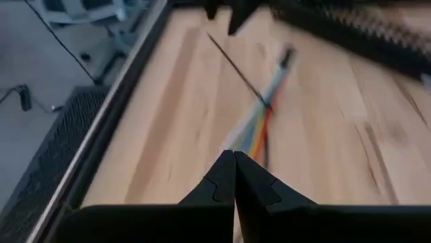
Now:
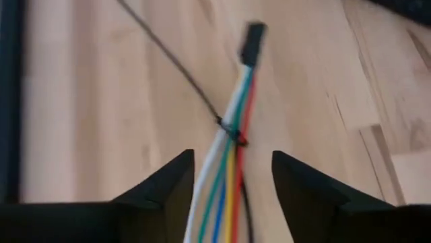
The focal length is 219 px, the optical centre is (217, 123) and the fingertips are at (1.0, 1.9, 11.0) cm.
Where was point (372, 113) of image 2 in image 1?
[363, 111]
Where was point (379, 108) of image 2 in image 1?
[369, 111]
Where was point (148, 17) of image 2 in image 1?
[226, 48]
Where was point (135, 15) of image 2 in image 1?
[219, 46]
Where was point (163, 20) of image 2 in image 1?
[234, 50]
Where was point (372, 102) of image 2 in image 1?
[364, 107]
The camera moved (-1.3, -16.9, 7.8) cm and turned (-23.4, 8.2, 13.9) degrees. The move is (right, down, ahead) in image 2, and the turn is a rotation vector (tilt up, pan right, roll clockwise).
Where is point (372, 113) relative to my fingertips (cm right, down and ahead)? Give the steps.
In image 1: (363, 111)
Lens distortion: small
Without the rotation = (363, 111) rotated by (23.4, -8.2, -13.9) degrees = (320, -16)
Shift in y = -16 − 113 = -129 px
Pixels from centre = -16 − 123 = -139 px
Depth = (focal length × move down − pixels from centre × move ahead) / shift = (219 × (-16.9) − (-139) × 7.8) / (-129) = (-3701.1 − (-1084.2)) / (-129) = -2616.9 / (-129) = 20.3 cm
Right of the camera ≈ 14.6 cm
Down from the camera ≈ -0.9 cm
Offset = (right, down, depth) − fingertips = (14.6, -0.9, 20.3) − (1.0, 1.9, 11.0) = (13.6, -2.8, 9.3) cm
Would the fingertips close on that exact spot? no
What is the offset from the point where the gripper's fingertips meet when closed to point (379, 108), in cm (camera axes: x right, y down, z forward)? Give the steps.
In image 1: (369, 111)
Lens distortion: small
Without the rotation = (369, 111) rotated by (23.4, -8.2, -13.9) degrees = (326, -17)
Shift in y = -17 − 108 = -125 px
Pixels from centre = -17 − 123 = -140 px
Depth = (focal length × move down − pixels from centre × move ahead) / shift = (219 × (-16.9) − (-140) × 7.8) / (-125) = (-3701.1 − (-1092)) / (-125) = -2609.1 / (-125) = 20.9 cm
Right of the camera ≈ 15.7 cm
Down from the camera ≈ -1.5 cm
Offset = (right, down, depth) − fingertips = (15.7, -1.5, 20.9) − (1.0, 1.9, 11.0) = (14.7, -3.4, 9.9) cm
Would the fingertips close on that exact spot? no
